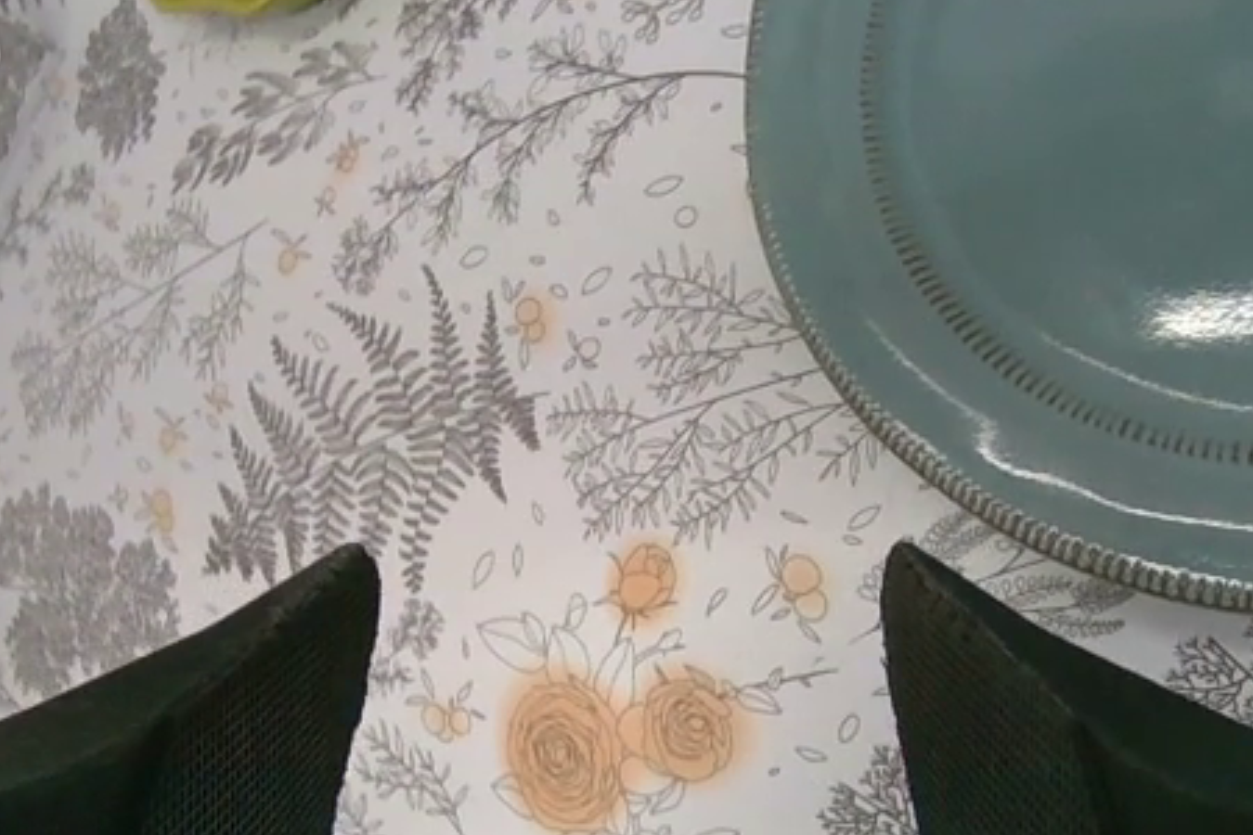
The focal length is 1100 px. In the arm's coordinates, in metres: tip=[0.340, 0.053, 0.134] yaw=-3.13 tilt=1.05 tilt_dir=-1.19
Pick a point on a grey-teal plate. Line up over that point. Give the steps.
Grey-teal plate: pixel (1140, 93)
Going straight down, the gripper lands at: (914, 539)
Offset right in the image ≈ 0.051 m
Offset up in the image ≈ 0.092 m
Image right, in the arm's axes = (cos(yaw), sin(yaw)) = (cos(-3.13), sin(-3.13)) = (-1.000, -0.012)
Image up, in the arm's axes = (-sin(yaw), cos(yaw)) = (0.012, -1.000)
Move = offset right · image right + offset up · image up = 0.051 · (-1.000, -0.012) + 0.092 · (0.012, -1.000) = (-0.050, -0.093) m
Goal = tip + move = (0.340, 0.053) + (-0.050, -0.093) = (0.290, -0.040) m
Length of the move = √((-0.050)² + (-0.093)²) = 0.106 m
Lined up before moving (within 0.02 m)? 0.106 ≥ 0.02, so no
